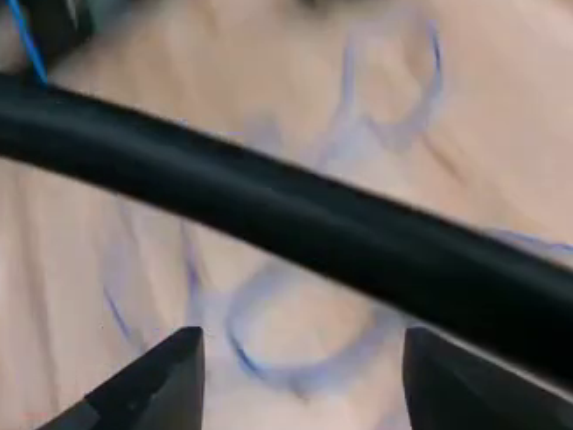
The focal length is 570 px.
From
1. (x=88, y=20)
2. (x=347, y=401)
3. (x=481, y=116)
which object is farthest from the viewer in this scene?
(x=88, y=20)

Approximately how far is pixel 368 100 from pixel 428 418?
305mm

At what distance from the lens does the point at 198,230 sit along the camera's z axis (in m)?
0.383

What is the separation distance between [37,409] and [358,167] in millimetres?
266

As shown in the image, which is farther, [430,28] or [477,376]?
[430,28]

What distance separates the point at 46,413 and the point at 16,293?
0.117m

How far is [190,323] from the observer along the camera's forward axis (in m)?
0.346

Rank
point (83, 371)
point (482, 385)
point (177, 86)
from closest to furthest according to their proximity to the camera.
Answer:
1. point (482, 385)
2. point (83, 371)
3. point (177, 86)

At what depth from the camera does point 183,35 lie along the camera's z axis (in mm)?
513

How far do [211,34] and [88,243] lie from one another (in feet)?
0.681

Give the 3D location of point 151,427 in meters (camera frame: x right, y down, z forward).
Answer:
(-0.017, 0.026, 0.067)

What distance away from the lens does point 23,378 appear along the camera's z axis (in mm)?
387

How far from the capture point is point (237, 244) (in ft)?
1.188

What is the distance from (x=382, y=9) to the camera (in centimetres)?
41.5

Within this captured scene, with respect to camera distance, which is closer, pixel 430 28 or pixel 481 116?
pixel 481 116

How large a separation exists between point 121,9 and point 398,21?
0.975 feet

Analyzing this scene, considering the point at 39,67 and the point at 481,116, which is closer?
the point at 481,116

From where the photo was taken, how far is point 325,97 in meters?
0.395

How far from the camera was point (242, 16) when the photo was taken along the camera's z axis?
486 mm

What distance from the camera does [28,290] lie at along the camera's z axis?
0.433m

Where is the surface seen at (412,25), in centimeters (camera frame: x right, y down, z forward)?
(8.4, -12.6, 39.4)

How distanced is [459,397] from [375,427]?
0.661 feet

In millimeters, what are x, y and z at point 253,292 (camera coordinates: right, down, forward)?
(-20, 47, 338)
